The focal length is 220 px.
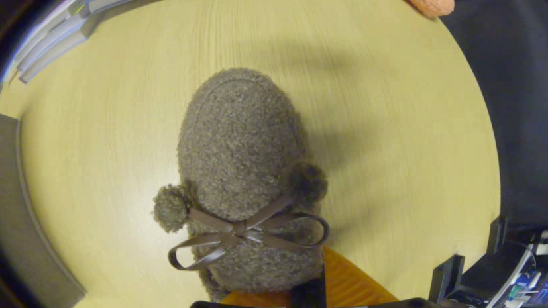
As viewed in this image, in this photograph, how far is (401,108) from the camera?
0.20 metres

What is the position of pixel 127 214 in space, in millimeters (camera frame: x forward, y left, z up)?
(138, 120, -51)

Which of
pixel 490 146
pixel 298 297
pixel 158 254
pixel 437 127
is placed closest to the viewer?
pixel 298 297

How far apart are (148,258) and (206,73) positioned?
180mm

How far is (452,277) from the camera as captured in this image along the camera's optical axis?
163mm

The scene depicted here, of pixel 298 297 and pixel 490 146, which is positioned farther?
pixel 490 146

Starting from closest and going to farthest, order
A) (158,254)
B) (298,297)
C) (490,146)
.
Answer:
1. (298,297)
2. (158,254)
3. (490,146)

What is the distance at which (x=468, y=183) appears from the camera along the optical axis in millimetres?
206

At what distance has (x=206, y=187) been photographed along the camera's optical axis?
0.328ft

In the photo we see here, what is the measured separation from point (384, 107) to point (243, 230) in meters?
0.18

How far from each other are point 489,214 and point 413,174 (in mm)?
235

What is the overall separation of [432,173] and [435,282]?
6.46 inches

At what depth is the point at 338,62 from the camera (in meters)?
0.19

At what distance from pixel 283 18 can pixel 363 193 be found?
0.733 feet

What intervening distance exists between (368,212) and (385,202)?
0.02 meters

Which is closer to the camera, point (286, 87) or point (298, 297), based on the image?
point (298, 297)

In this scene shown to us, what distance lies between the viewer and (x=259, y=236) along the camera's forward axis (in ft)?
0.29

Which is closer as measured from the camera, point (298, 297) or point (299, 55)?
point (298, 297)

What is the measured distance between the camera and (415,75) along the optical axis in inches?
8.30

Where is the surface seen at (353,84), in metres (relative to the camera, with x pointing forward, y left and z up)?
(0.190, -0.074, 0.079)

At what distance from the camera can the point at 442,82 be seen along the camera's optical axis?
22.2cm

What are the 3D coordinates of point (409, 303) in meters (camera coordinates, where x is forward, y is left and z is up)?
(0.050, -0.047, -0.064)

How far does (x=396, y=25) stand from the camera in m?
0.23
